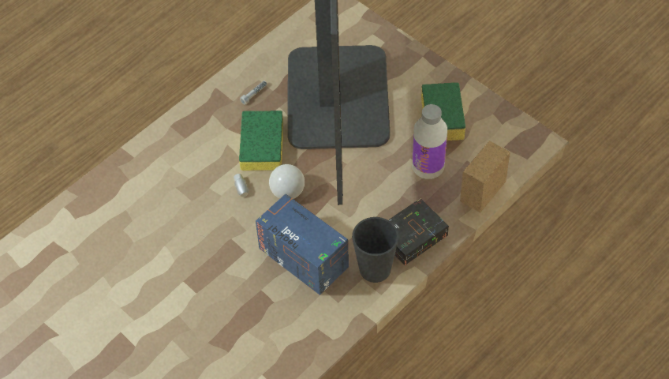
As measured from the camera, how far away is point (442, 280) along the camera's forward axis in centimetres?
264.2

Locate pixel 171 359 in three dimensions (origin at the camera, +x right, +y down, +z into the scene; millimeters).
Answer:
(-240, 251, 1870)

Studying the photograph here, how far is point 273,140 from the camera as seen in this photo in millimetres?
2068

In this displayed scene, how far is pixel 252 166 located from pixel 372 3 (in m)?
1.153

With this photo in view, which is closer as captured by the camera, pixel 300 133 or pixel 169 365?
pixel 169 365

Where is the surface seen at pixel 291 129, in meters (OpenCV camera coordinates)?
(-0.071, -0.099, 2.104)

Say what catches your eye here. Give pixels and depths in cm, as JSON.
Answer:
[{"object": "sponge", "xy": [448, 106], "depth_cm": 209.2}, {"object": "bolt", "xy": [252, 92], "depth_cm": 215.0}]

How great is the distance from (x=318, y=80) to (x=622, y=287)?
34.07 inches

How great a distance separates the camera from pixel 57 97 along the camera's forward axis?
2958 millimetres

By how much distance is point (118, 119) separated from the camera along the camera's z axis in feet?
9.563

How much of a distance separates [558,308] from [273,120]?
83.4 centimetres

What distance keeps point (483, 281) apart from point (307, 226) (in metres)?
0.823

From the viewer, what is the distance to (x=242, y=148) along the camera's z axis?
205.9 cm

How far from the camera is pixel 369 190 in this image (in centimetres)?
204.0

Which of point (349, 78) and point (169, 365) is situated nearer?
point (169, 365)

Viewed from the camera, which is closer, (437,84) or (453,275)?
(437,84)

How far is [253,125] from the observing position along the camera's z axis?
2.086m

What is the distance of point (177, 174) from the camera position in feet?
6.786
